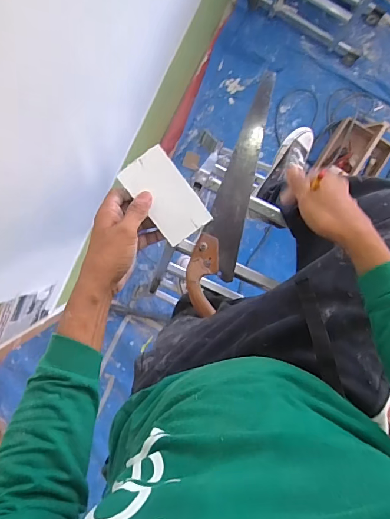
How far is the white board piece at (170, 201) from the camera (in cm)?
51.1
